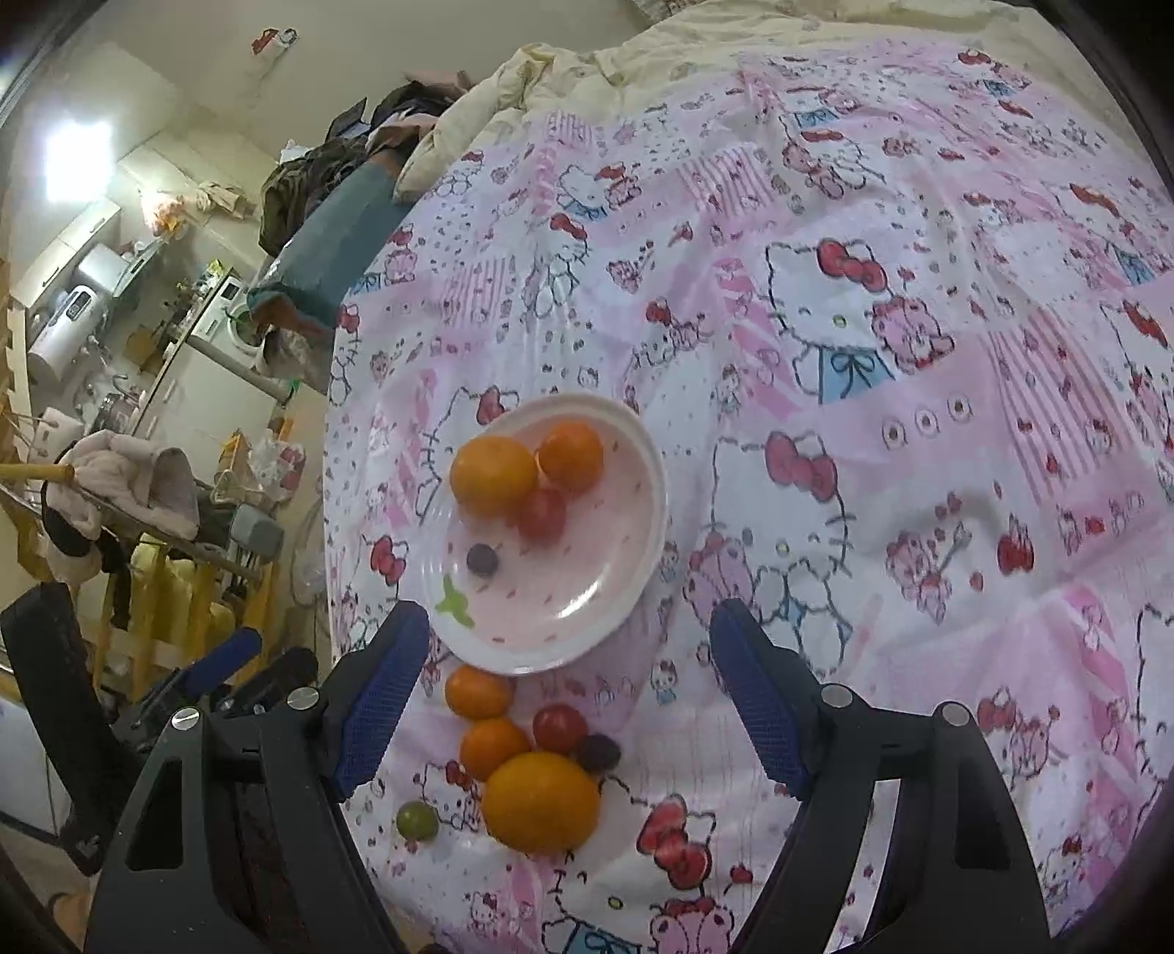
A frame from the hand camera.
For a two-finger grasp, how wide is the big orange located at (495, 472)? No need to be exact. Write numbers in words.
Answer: fifty-nine millimetres
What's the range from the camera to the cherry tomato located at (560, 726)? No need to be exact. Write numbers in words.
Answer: two hundred thirty millimetres
